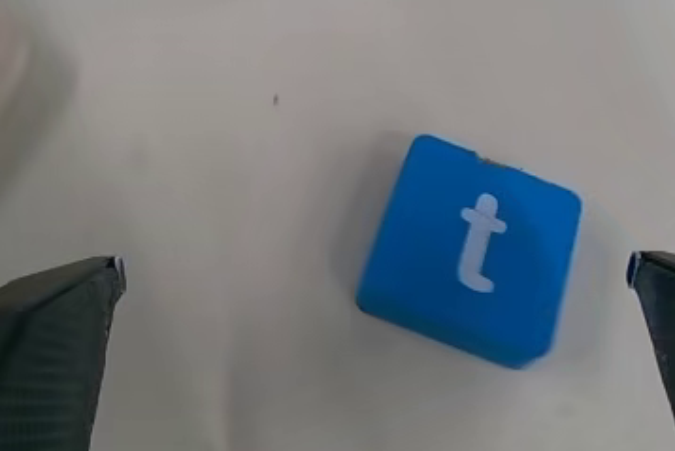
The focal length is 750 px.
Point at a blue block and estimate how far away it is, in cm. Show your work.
Pixel: (470, 259)
Opposite edges: (382, 218), (564, 287)
Size in the image = √((564 - 382)² + (287 - 218)²) = 195 px
True size ≈ 3.4 cm
Depth = focal length · true size / size in the image = 750 · 3.4 / 195 = 13.1 cm
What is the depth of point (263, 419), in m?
0.125
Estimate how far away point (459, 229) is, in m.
0.132
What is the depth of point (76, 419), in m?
0.087
